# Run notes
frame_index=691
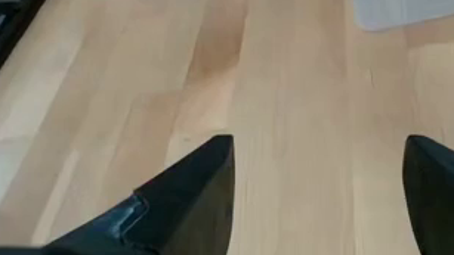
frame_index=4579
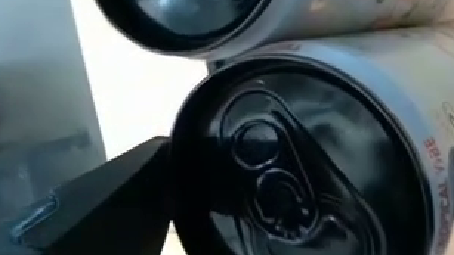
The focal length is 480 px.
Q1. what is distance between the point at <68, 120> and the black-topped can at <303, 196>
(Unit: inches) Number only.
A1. 57.9

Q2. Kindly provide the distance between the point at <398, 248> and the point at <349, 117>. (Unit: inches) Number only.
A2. 1.0

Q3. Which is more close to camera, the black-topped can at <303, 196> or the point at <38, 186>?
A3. black-topped can at <303, 196>

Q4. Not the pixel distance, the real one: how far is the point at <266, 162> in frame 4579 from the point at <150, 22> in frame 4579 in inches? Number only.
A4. 1.4

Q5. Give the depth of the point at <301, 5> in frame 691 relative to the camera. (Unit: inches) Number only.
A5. 17.0

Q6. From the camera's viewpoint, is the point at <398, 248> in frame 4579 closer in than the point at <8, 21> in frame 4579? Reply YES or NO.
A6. YES

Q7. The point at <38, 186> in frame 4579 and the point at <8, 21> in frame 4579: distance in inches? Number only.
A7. 21.2

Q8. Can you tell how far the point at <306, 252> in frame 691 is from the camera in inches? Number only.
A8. 11.2

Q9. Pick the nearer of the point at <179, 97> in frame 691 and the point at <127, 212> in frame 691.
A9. point at <127, 212> in frame 691

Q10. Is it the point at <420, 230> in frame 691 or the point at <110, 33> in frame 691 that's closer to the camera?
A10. point at <420, 230> in frame 691

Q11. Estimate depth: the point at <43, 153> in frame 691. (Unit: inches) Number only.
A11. 16.7

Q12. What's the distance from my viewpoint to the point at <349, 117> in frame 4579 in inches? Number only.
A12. 3.3

